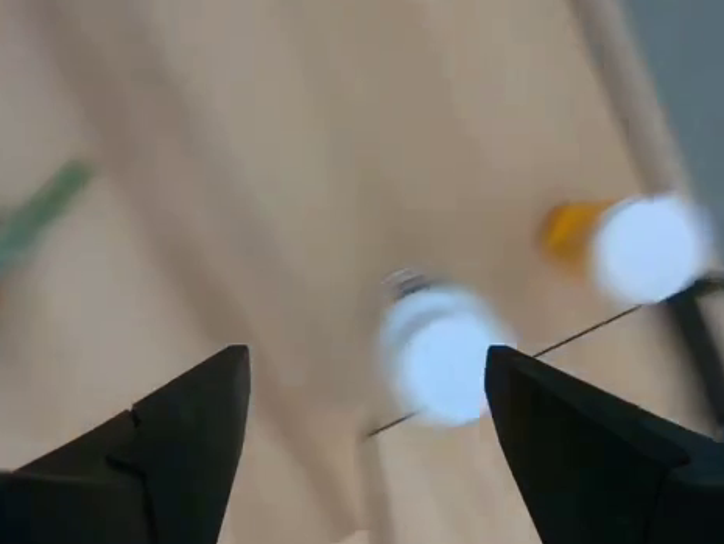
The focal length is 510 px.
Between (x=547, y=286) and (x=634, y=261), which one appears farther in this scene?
(x=547, y=286)

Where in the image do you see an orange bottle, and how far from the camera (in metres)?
[618,247], 0.223 metres

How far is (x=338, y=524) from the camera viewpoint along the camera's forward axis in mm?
359

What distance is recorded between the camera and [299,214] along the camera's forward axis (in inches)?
10.79

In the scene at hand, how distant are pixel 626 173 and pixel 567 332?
9.2 cm

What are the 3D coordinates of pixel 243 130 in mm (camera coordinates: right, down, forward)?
(-63, -75, 265)

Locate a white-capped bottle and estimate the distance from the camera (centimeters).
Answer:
[439, 356], 19.6 centimeters

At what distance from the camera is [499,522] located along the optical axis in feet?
1.201

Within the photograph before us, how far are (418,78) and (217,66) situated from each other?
104 mm

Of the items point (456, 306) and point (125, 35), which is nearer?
point (456, 306)

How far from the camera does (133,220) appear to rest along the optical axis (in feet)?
1.022

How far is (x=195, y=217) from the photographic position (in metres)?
0.314

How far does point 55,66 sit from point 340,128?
7.20 inches

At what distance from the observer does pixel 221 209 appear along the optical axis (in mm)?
314

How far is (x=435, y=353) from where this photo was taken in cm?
19.6

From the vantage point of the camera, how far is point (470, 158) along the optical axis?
274 millimetres

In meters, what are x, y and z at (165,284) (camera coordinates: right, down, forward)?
(-0.127, 0.008, 0.320)

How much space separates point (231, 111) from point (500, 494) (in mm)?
310

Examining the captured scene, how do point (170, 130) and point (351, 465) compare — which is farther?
point (351, 465)
